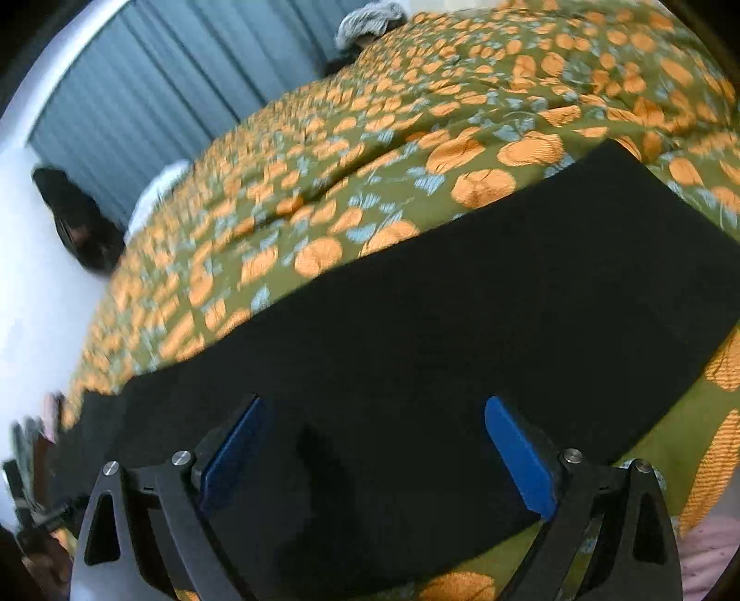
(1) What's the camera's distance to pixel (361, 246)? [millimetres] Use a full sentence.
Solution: Pixel (361, 246) lies at roughly 187 mm from the camera.
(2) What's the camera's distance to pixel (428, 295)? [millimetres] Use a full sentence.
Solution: Pixel (428, 295) lies at roughly 130 mm from the camera.
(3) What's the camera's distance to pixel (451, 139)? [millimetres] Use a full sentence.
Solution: Pixel (451, 139) lies at roughly 215 mm from the camera.
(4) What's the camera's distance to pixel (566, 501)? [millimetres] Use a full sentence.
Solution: Pixel (566, 501) lies at roughly 43 mm from the camera.
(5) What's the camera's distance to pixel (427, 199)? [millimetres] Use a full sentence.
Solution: Pixel (427, 199) lies at roughly 181 mm from the camera.
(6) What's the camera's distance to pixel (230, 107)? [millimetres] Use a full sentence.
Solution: Pixel (230, 107) lies at roughly 1475 mm from the camera.
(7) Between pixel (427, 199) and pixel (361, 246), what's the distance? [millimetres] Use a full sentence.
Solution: As the crow flies, pixel (427, 199) to pixel (361, 246) is 55 mm.
